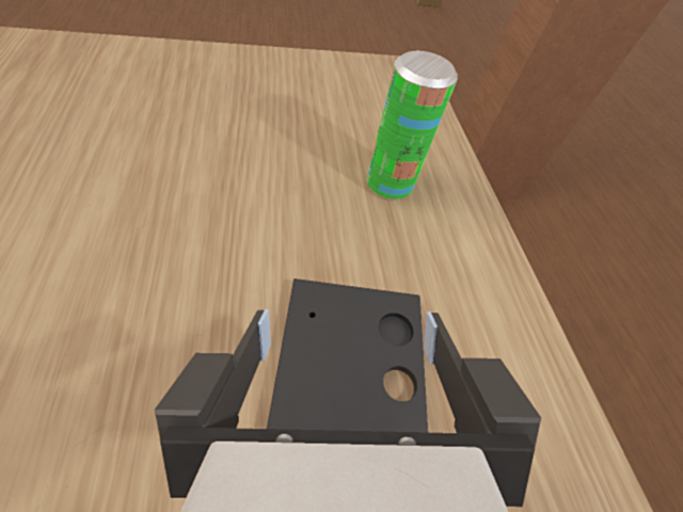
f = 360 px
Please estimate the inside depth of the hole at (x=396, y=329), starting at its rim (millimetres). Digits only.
7
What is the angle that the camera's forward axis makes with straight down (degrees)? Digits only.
36
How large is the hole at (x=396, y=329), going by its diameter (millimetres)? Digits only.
29
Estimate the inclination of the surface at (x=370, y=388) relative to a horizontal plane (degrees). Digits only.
0
